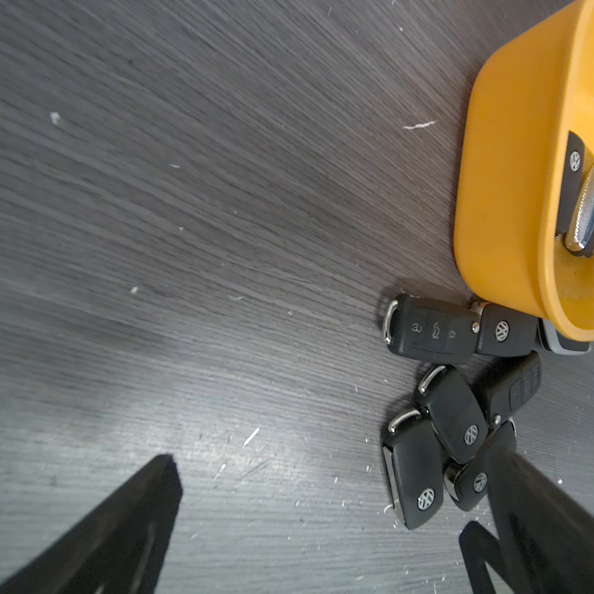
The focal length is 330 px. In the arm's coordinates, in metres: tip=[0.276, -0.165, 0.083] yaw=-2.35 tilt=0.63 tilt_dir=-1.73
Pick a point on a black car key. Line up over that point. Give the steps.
Black car key: at (445, 399)
Spot straight below the gripper: (252, 387)
Gap right in the image ≈ 0.113 m
Gap up in the image ≈ -0.025 m
Image right, in the arm's axes = (cos(yaw), sin(yaw)) = (cos(-2.35), sin(-2.35)) = (-0.703, -0.711)
Image up, in the arm's axes = (-sin(yaw), cos(yaw)) = (0.711, -0.703)
Move = gap right × image right + gap up × image up = 0.113 × (-0.703, -0.711) + (-0.025) × (0.711, -0.703) = (-0.097, -0.063) m
New position = tip + move = (0.276, -0.165) + (-0.097, -0.063) = (0.179, -0.228) m
Distance to move = √((-0.097)² + (-0.063)²) = 0.116 m
Lined up already (within 0.02 m)? 0.116 ≥ 0.02, so no
